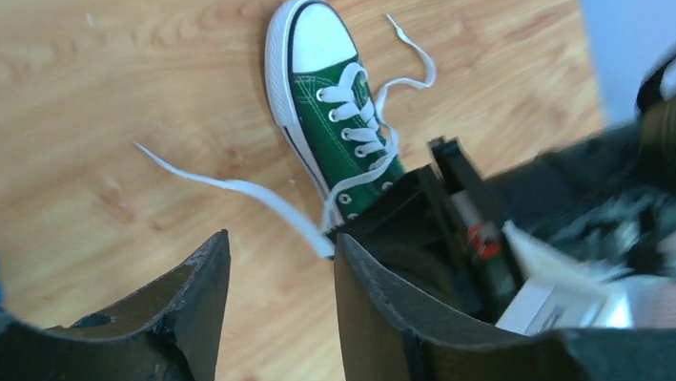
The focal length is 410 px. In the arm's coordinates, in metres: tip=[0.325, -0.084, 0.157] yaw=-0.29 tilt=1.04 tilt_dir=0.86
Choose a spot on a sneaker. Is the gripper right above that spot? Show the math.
Sneaker: at (327, 113)
Spot straight below the gripper: (149, 220)
Error right in the image ~ 0.118 m
Error up in the image ~ 0.080 m
Image right, in the arm's axes = (cos(yaw), sin(yaw)) = (cos(-0.29), sin(-0.29)) = (0.958, -0.286)
Image up, in the arm's axes = (-sin(yaw), cos(yaw)) = (0.286, 0.958)
Move = error right * image right + error up * image up = 0.118 * (0.958, -0.286) + 0.080 * (0.286, 0.958) = (0.136, 0.043) m
Target = tip + move = (0.325, -0.084) + (0.136, 0.043) = (0.461, -0.041) m
Distance to move = sqrt(0.136**2 + 0.043**2) = 0.143 m
Lined up (within 0.02 m)? 0.143 >= 0.02, so no
